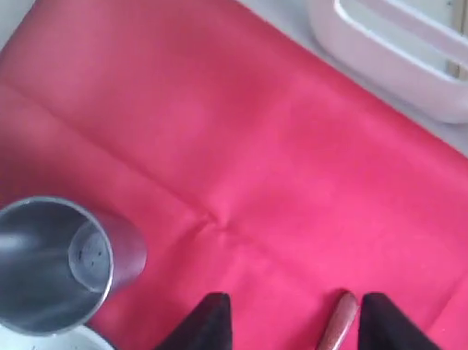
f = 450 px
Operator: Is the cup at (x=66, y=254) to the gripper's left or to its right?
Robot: Easy: left.
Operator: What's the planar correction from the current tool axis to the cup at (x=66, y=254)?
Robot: Move the gripper 160 mm left and 77 mm down.
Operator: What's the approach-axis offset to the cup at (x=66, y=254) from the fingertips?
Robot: 193 mm or so.
